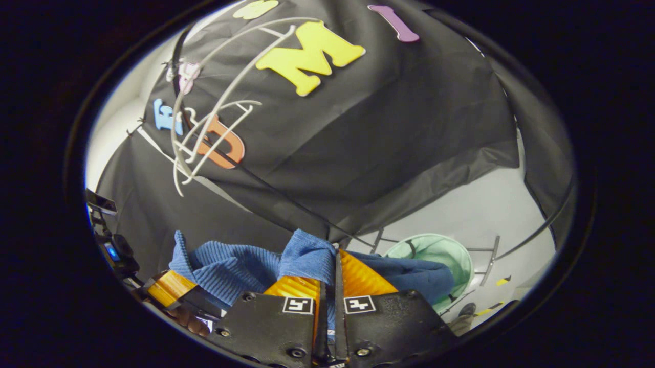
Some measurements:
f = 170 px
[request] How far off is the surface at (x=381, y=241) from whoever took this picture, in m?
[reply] Its depth is about 1.106 meters.
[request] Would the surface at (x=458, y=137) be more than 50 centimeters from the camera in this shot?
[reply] Yep
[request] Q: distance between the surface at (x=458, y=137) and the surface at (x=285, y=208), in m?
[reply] Straight line: 1.216 meters.
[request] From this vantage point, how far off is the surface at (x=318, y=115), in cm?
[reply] Roughly 60.8 centimeters from the viewpoint.
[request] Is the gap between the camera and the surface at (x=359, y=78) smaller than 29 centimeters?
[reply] Nope
